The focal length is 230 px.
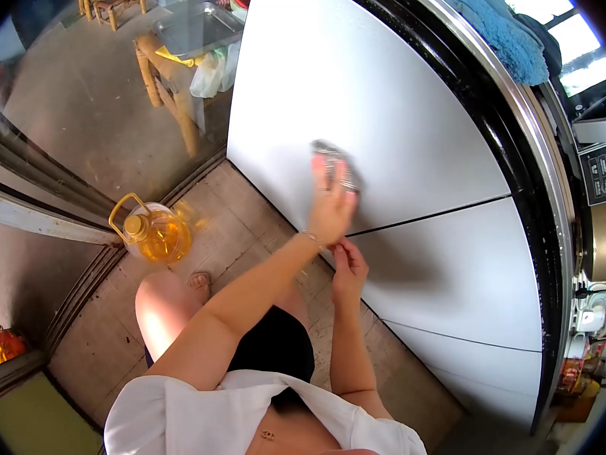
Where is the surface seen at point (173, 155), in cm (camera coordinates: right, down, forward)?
(-49.4, -27.9, 76.9)

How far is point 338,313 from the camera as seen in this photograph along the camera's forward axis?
37.1 centimetres

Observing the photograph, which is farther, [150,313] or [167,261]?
[167,261]

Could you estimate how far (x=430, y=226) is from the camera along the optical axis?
35.4 centimetres

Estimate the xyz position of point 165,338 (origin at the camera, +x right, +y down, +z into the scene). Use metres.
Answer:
(-0.220, 0.178, 0.295)

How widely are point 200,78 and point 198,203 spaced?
1.460 ft

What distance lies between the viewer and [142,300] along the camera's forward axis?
30.3 centimetres

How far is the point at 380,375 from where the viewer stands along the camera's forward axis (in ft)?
2.996

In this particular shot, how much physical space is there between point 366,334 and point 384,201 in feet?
2.412

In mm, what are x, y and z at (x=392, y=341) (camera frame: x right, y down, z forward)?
(427, 535, 955)

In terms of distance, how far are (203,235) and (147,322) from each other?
488mm

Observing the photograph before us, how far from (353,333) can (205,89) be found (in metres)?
0.622

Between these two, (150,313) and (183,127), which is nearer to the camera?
(150,313)

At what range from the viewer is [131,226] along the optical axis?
383 mm

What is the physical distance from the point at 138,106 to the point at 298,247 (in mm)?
993

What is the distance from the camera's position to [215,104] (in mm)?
608

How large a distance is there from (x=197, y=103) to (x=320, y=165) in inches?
18.06

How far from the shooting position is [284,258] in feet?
1.132

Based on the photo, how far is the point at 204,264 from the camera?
735 mm

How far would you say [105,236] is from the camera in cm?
48.8
